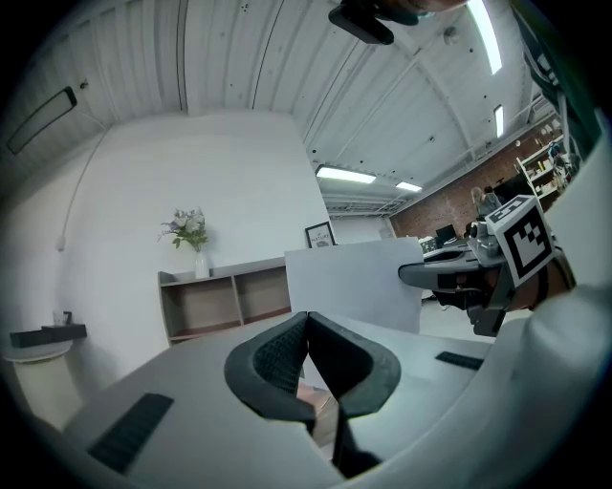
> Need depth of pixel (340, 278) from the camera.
6.9 inches.
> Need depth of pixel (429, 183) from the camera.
156.4 inches.
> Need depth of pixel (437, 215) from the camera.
158.7 inches.
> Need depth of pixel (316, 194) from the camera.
42.5 inches.
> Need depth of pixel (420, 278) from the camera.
6.1 inches.
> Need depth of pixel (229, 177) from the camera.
33.1 inches.
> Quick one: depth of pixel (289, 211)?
36.6 inches.
